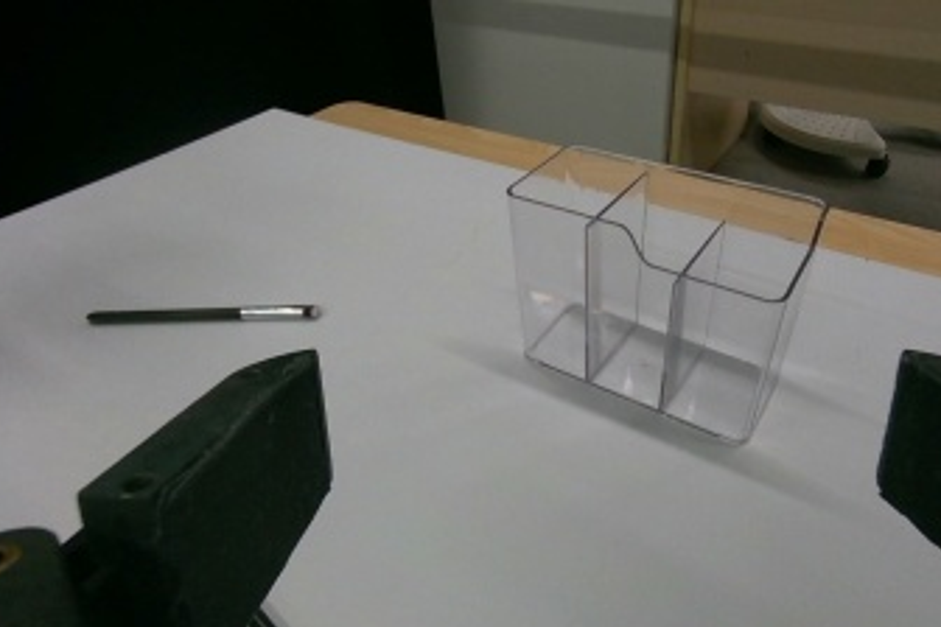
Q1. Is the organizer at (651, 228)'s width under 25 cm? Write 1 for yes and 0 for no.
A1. 1

